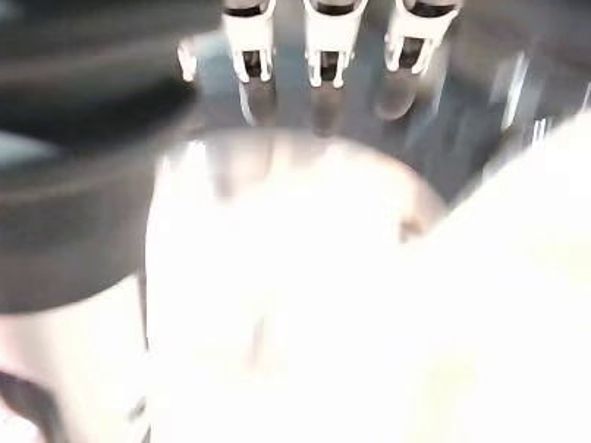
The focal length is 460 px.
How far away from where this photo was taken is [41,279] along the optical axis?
60mm

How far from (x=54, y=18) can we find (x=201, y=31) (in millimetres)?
18

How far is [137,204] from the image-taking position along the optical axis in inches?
2.52

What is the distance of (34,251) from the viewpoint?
58 mm

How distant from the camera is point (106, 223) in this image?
0.200ft

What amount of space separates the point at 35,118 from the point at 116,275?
0.03 m

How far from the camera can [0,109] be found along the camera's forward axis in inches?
1.94

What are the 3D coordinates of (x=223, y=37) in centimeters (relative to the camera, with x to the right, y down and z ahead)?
(-3.7, -9.3, 23.8)

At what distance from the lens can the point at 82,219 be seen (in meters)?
0.06

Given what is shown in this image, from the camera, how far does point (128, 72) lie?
0.179 ft

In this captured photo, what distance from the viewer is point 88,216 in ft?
0.19

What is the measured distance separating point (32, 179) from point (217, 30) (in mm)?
31

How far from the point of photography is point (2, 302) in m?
0.06

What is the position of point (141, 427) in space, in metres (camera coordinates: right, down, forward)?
(-0.030, 0.040, 0.086)

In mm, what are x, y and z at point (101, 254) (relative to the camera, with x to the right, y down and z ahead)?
(-27, 5, 63)

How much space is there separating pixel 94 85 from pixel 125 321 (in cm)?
3.7
